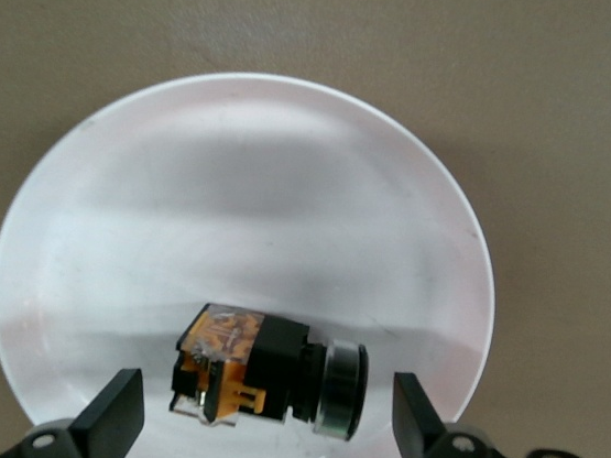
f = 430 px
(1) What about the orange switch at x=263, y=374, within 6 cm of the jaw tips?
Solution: Yes.
